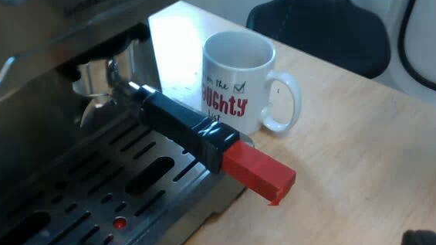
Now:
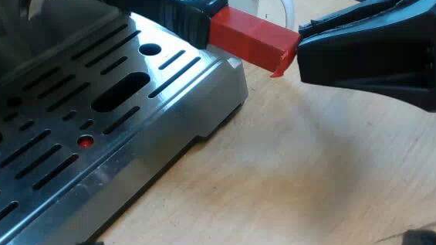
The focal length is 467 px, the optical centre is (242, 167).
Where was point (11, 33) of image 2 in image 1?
[60, 127]
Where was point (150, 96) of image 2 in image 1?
[174, 179]
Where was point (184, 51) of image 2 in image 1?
hidden
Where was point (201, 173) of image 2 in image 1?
[215, 244]
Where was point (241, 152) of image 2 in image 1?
[251, 224]
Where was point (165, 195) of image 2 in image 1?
out of view
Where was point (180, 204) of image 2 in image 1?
out of view
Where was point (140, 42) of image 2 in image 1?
hidden
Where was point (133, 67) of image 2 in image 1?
[161, 151]
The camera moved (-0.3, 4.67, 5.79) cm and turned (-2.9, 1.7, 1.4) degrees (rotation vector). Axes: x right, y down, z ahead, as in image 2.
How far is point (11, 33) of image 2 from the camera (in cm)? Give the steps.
Same point in image 1: (60, 127)
Lens distortion: small
With the camera's turn undone = (60, 127) rotated by (2.9, -1.7, -1.4) degrees = (42, 107)
Disparity in y = 107 - 33 = 74 px
Pixels from centre = 107 - 167 = -60 px
Depth = (focal length * move down - pixels from centre * move ahead) / disparity = (467 * 4.67 - (-60) * 5.79) / 74 = (2180.89 - (-347.4)) / 74 = 2528.29 / 74 = 34.2 cm
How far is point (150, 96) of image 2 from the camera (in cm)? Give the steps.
Same point in image 1: (174, 179)
Lens distortion: small
With the camera's turn undone = (174, 179) rotated by (2.9, -1.7, -1.4) degrees = (160, 157)
Disparity in y = 157 - 96 = 61 px
Pixels from centre = 157 - 167 = -10 px
Depth = (focal length * move down - pixels from centre * move ahead) / disparity = (467 * 4.67 - (-10) * 5.79) / 61 = (2180.89 - (-57.9)) / 61 = 2238.79 / 61 = 36.7 cm
